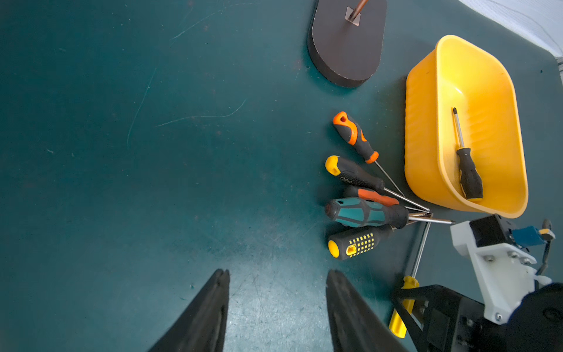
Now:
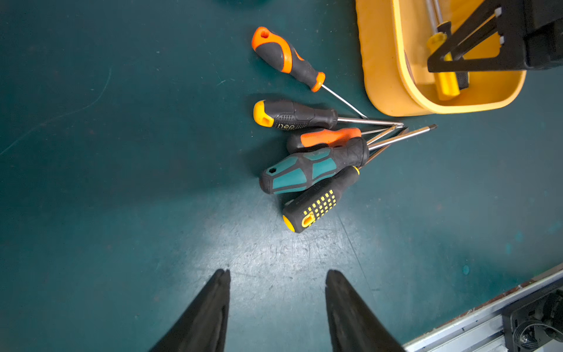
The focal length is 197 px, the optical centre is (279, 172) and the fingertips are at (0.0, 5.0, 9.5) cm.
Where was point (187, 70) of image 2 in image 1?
[288, 118]
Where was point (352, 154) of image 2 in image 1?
[397, 215]
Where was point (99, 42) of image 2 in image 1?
[244, 83]
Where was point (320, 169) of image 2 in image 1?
[374, 216]
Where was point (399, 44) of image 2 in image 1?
[440, 149]
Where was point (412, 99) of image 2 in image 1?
[447, 188]
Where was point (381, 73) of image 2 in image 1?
[421, 164]
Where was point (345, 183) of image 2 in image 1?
[383, 234]
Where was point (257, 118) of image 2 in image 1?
[328, 166]
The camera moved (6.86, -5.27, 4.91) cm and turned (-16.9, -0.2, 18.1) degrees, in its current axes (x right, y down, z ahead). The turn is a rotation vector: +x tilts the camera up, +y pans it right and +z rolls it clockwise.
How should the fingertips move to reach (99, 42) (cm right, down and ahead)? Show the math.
Same point in image 1: (244, 83)
Lens distortion: small
Corrected for the turn = (244, 83) rotated by (16.9, 0.2, -18.1) degrees = (197, 21)
Parallax in x = 197 - 99 = 98 px
Pixels from centre = 197 - 279 = -82 px
Depth = (focal length * move right - pixels from centre * move ahead) / parallax = (197 * 6.86 - (-82) * 4.91) / 98 = (1351.42 - (-402.62)) / 98 = 1754.04 / 98 = 17.9 cm
Right of the camera ~ -16.4 cm
Down from the camera ~ -11.1 cm
Offset = (right, down, depth) - fingertips = (-16.4, -11.1, 17.9) - (0.0, 5.0, 9.5) = (-16.4, -16.1, 8.4) cm
Is that point where the fingertips would close? no
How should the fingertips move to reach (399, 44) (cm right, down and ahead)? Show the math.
Same point in image 1: (440, 149)
Lens distortion: small
Corrected for the turn = (440, 149) rotated by (16.9, 0.2, -18.1) degrees = (435, 29)
Parallax in x = 435 - 399 = 36 px
Pixels from centre = 435 - 279 = 156 px
Depth = (focal length * move right - pixels from centre * move ahead) / parallax = (197 * 6.86 - 156 * 4.91) / 36 = (1351.42 - 765.96) / 36 = 585.46 / 36 = 16.3 cm
Right of the camera ~ 10.0 cm
Down from the camera ~ -10.0 cm
Offset = (right, down, depth) - fingertips = (10.0, -10.0, 16.3) - (0.0, 5.0, 9.5) = (10.0, -15.0, 6.8) cm
Is that point where the fingertips would close? no
